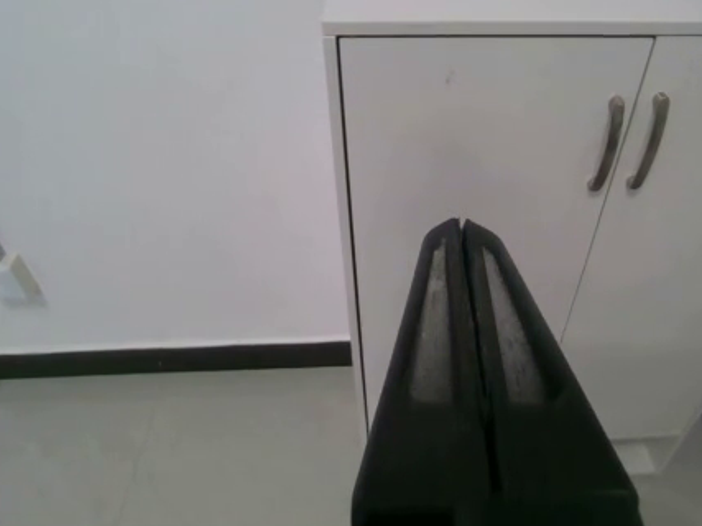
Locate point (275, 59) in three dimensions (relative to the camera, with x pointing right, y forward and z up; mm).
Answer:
(-85, 632, 234)

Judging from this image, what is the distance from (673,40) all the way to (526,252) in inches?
8.31

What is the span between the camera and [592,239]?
0.481 m

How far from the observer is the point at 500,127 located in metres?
0.402

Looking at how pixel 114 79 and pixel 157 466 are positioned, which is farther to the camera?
pixel 157 466

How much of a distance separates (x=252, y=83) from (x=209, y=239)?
0.842ft

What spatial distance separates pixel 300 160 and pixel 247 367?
45.0 centimetres

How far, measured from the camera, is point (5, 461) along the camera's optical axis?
3.074 feet

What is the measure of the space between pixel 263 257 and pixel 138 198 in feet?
0.616

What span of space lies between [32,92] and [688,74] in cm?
69.3

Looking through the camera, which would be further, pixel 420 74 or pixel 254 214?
pixel 254 214

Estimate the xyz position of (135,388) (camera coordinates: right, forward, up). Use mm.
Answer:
(-376, 1002, -222)

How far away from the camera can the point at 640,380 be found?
2.079ft

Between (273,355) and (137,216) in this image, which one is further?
(273,355)

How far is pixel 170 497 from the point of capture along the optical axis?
867 millimetres

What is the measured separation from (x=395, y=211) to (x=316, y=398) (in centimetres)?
58.9

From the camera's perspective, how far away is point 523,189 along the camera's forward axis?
442 millimetres

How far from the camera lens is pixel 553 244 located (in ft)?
1.595

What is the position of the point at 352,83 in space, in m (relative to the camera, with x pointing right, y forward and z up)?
(0.002, 0.376, 0.125)

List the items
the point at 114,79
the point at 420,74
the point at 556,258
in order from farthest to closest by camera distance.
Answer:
the point at 114,79, the point at 556,258, the point at 420,74

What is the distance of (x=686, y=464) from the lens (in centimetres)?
83.2

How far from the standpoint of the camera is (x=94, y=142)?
715 millimetres

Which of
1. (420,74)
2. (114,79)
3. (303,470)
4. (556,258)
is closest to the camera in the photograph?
(420,74)
